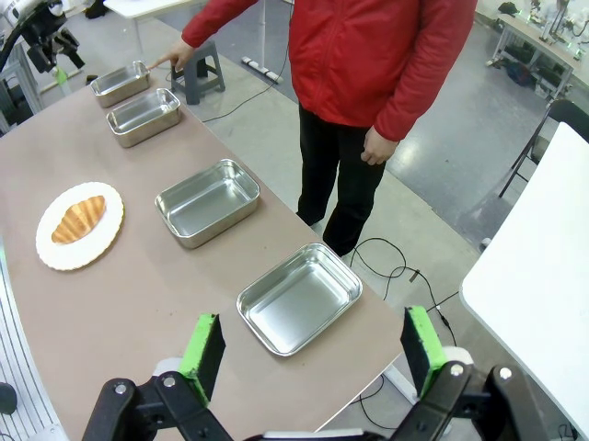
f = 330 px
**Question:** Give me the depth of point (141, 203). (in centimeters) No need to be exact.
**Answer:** 66 cm

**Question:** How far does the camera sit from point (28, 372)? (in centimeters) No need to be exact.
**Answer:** 54 cm

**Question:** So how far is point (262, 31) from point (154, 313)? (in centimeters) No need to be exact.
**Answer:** 260 cm

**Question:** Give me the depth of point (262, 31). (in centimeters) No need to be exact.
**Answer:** 243 cm

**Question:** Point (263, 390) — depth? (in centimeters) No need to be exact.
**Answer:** 48 cm

